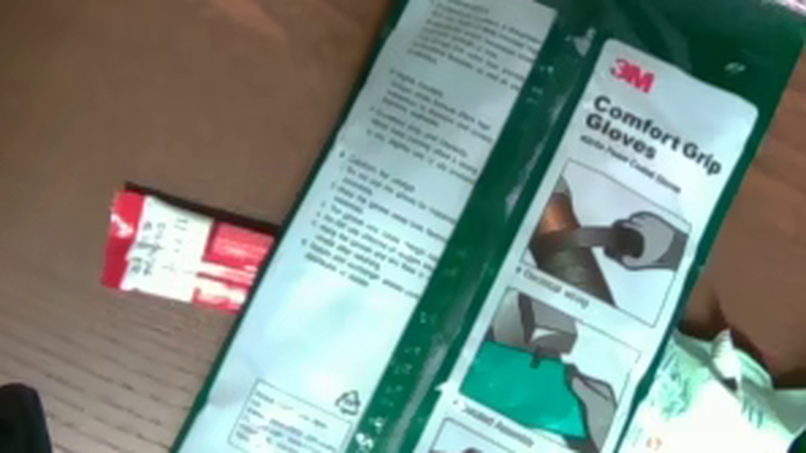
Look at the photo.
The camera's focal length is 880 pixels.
What's the biggest dimension of the small red packet seen at [188, 250]? A rough figure will do. Tell me briefly.
Measured end to end, the small red packet seen at [188, 250] is approximately 5 centimeters.
Can you estimate how wide the small red packet seen at [188, 250] actually is? A rough figure will do. Tell me briefly.
The estimated width of the small red packet seen at [188, 250] is 3 centimeters.
